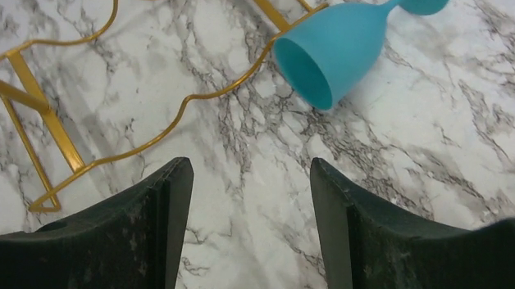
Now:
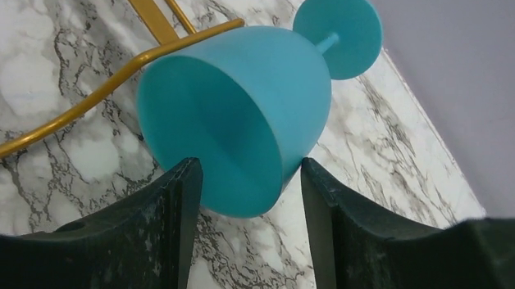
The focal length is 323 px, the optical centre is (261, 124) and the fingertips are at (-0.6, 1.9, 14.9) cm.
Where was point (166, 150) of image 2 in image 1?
[295, 81]
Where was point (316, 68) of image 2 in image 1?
[372, 24]
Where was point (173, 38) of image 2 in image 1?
[286, 26]
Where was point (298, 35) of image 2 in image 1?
[362, 2]
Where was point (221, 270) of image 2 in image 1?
[328, 140]
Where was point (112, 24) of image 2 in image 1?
[268, 22]
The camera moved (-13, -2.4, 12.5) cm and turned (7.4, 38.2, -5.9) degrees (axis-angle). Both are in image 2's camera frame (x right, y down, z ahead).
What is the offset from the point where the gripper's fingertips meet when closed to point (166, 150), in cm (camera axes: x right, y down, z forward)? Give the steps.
In image 1: (295, 81)
Lens distortion: small
Corrected for the turn = (295, 81) rotated by (-7.4, -38.2, 5.9) degrees = (62, 112)
Parallax in x = 62 - 166 = -104 px
Pixels from centre = 62 - 261 = -199 px
Depth = (focal length * move right - pixels from centre * move ahead) / parallax = (323 * (-13) - (-199) * 12.5) / (-104) = (-4199 - (-2487.5)) / (-104) = -1711.5 / (-104) = 16.5 cm
Right of the camera = (x - centre x) * depth / focal length = (166 - 261) * 16.5 / 323 = -4.9 cm
Down from the camera = (y - centre y) * depth / focal length = (150 - 124) * 16.5 / 323 = 1.3 cm
From the fingertips = (right, down, depth) - fingertips = (-4.9, 1.3, 16.5) - (-0.6, 1.9, 14.9) = (-4.3, -0.6, 1.6) cm
Is that point where the fingertips would close? maybe
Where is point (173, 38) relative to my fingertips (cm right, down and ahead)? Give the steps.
In image 1: (286, 26)
Lens distortion: small
Corrected for the turn = (286, 26) rotated by (-7.4, -38.2, 5.9) degrees = (59, 49)
Parallax in x = 59 - 173 = -114 px
Pixels from centre = 59 - 261 = -202 px
Depth = (focal length * move right - pixels from centre * move ahead) / parallax = (323 * (-13) - (-202) * 12.5) / (-114) = (-4199 - (-2525)) / (-114) = -1674 / (-114) = 14.7 cm
Right of the camera = (x - centre x) * depth / focal length = (173 - 261) * 14.7 / 323 = -4.0 cm
Down from the camera = (y - centre y) * depth / focal length = (38 - 124) * 14.7 / 323 = -3.9 cm
From the fingertips = (right, down, depth) - fingertips = (-4.0, -3.9, 14.7) - (-0.6, 1.9, 14.9) = (-3.4, -5.8, -0.2) cm
Is that point where the fingertips would close? no
